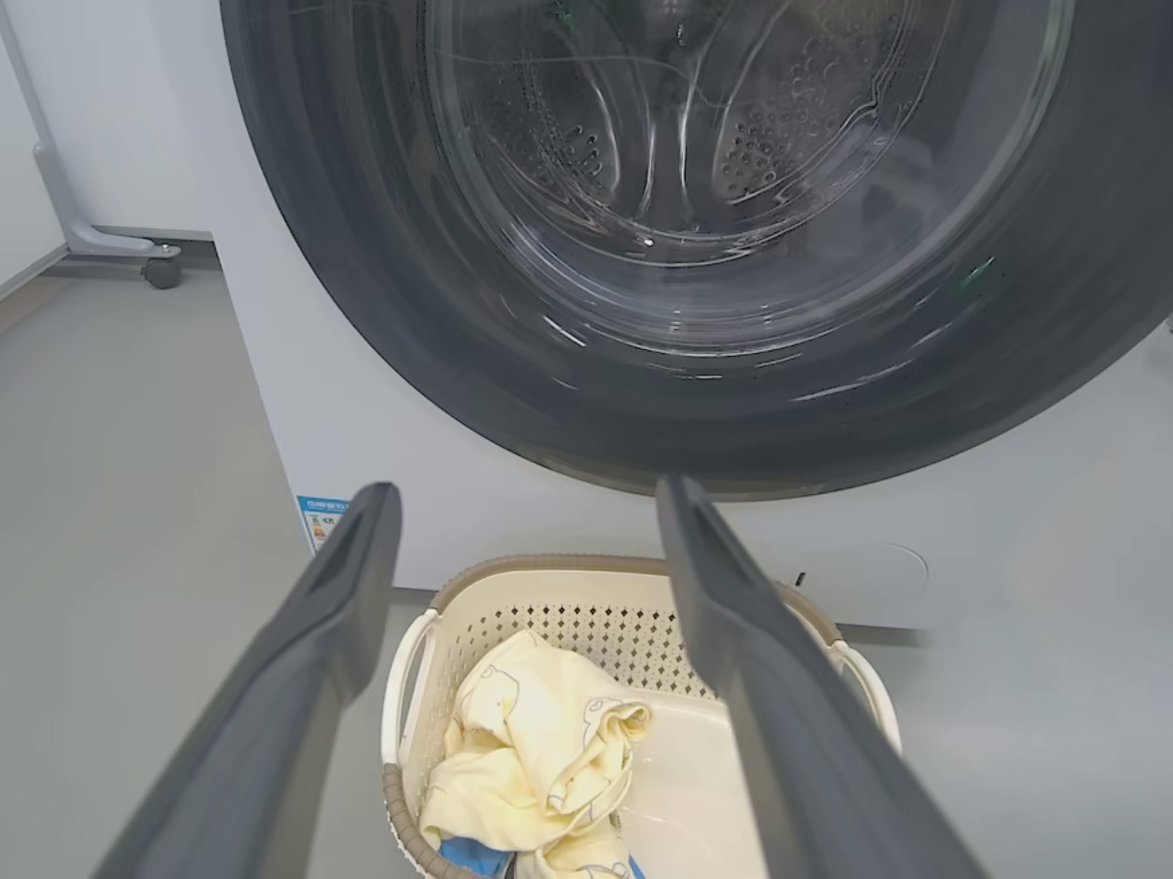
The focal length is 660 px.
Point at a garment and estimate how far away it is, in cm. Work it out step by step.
Pixel: (549, 722)
Edge pixels: (448, 730), (627, 789)
Size in the image = sqrt((627 - 448)^2 + (789 - 730)^2) = 188 px
Physical size ≈ 12.9 cm
Distance = focal length * physical size / size in the image = 660 * 12.9 / 188 = 45.3 cm
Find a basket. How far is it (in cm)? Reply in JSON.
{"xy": [591, 601], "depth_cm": 51.7}
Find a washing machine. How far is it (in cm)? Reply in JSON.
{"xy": [728, 199], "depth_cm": 42.2}
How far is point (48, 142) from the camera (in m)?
1.075
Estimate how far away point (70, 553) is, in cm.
69.7
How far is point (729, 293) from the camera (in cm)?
43.1
